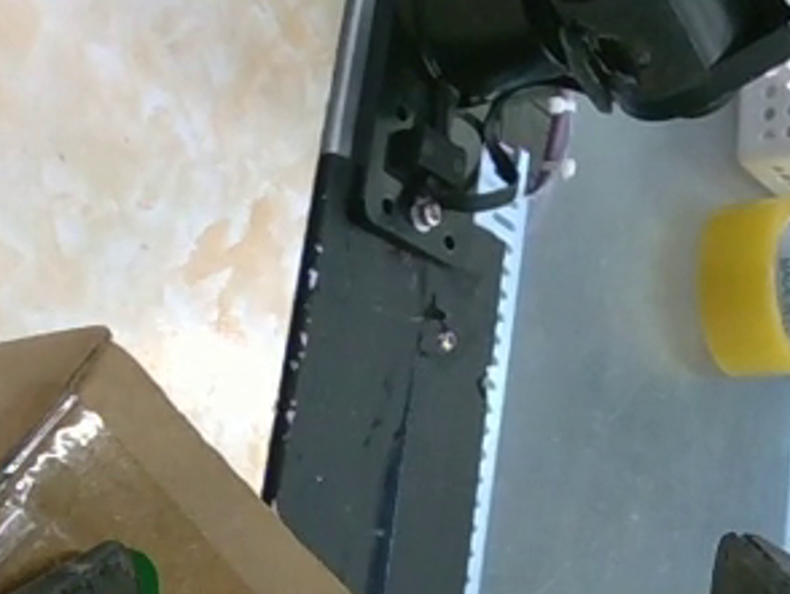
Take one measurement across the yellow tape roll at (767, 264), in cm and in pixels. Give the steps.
Actual size: about 10.3 cm
Edge pixels: (765, 200), (765, 374)
Size in pixels = 374 - 200 = 174 px
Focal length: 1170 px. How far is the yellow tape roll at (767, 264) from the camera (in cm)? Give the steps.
Depth = focal length * actual size / size in pixels = 1170 * 10.3 / 174 = 69.3 cm
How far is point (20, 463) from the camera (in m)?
0.14
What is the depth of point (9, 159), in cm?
34.2
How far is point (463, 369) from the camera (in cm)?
50.3
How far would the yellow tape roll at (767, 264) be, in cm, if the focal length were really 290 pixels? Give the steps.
Depth = focal length * actual size / size in pixels = 290 * 10.3 / 174 = 17.2 cm
